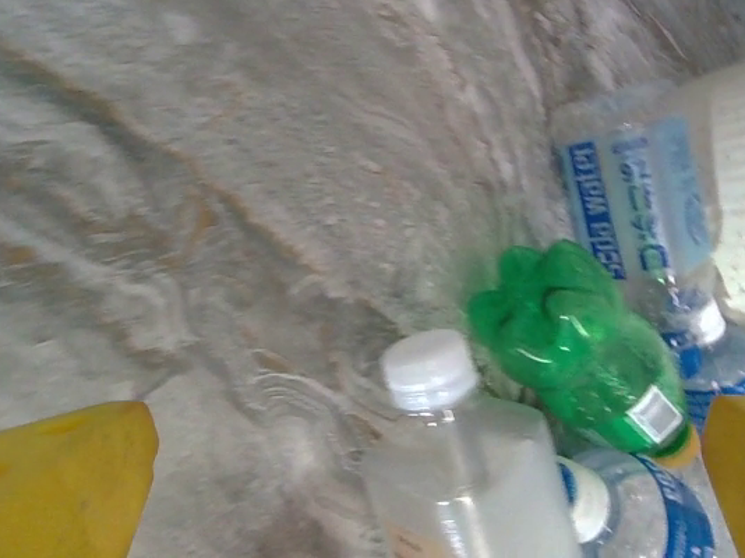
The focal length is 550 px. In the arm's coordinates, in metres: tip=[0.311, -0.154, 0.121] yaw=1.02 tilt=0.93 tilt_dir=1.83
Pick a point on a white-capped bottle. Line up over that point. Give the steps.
White-capped bottle: pixel (454, 448)
Going straight down, the gripper lands at: (198, 379)
Error right in the image ≈ 0.067 m
Error up in the image ≈ -0.022 m
Image right, in the arm's axes = (cos(yaw), sin(yaw)) = (cos(1.02), sin(1.02)) = (0.523, 0.852)
Image up, in the arm's axes = (-sin(yaw), cos(yaw)) = (-0.852, 0.523)
Move = error right × image right + error up × image up = 0.067 × (0.523, 0.852) + (-0.022) × (-0.852, 0.523) = (0.054, 0.046) m
Target = tip + move = (0.311, -0.154) + (0.054, 0.046) = (0.365, -0.108) m
Length of the move = √(0.054² + 0.046²) = 0.071 m
Already lined up (within 0.02 m)? 0.071 ≥ 0.02, so no
